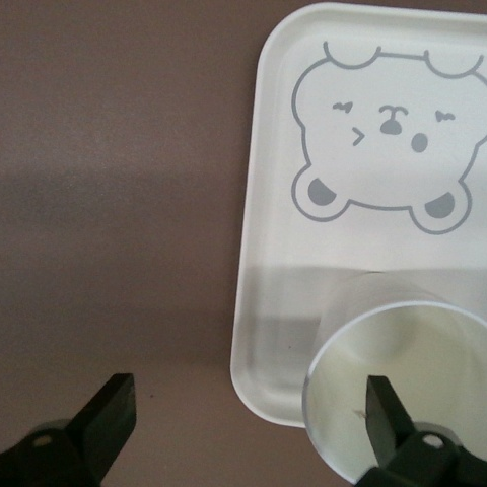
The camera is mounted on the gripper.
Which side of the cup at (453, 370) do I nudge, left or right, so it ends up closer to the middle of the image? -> Right
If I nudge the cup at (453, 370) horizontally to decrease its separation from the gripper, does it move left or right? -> Left
